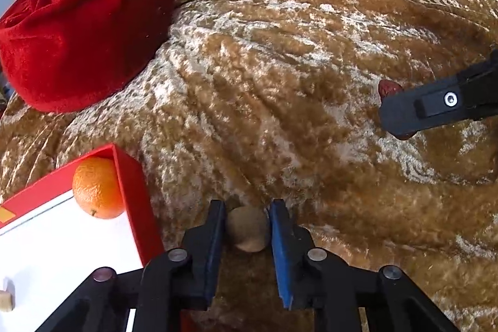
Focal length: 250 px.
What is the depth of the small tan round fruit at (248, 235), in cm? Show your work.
Actual size: about 2.2 cm
Endpoints: (245, 205), (251, 253)
Apparent size = sqrt((251 - 245)^2 + (253 - 205)^2) = 48 px
Depth = focal length * actual size / apparent size = 250 * 2.2 / 48 = 11.5 cm
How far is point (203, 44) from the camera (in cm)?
15.5
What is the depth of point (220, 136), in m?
0.135
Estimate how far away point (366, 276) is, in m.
0.068
